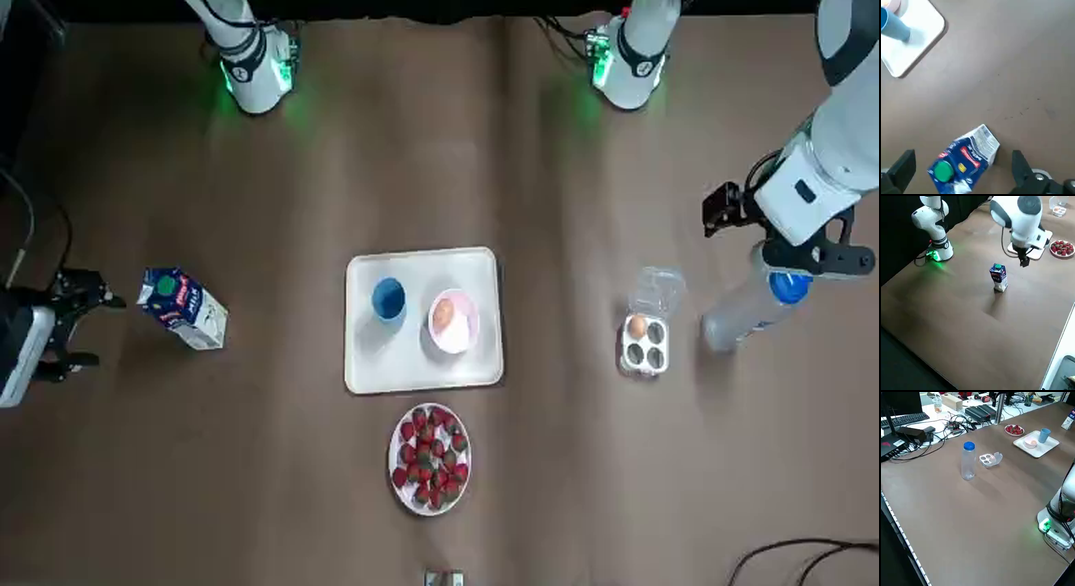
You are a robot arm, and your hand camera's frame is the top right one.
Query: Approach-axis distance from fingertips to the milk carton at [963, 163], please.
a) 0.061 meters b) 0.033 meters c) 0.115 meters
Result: c
